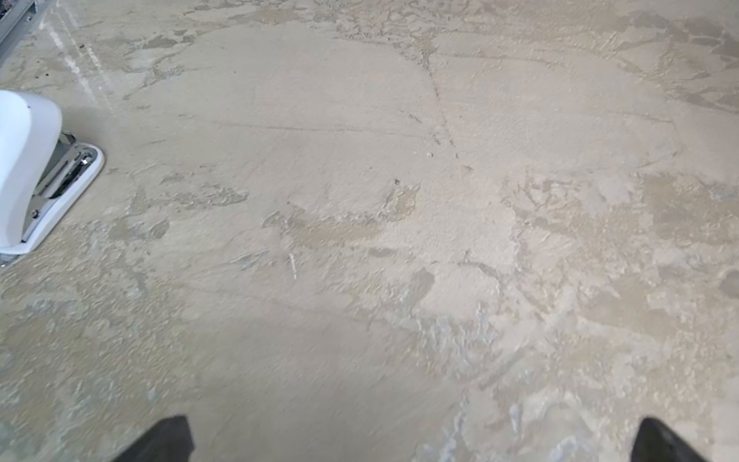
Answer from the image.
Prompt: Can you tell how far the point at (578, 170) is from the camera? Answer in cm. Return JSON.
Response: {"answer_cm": 22.9}

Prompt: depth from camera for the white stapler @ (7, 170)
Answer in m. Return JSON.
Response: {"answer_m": 0.191}

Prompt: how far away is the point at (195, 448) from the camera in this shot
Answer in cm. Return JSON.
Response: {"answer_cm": 17.0}

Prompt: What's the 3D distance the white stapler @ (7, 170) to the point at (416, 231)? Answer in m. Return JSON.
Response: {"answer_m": 0.167}

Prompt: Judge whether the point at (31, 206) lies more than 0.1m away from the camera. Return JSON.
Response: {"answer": true}

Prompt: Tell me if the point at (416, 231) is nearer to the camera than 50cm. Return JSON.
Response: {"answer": true}

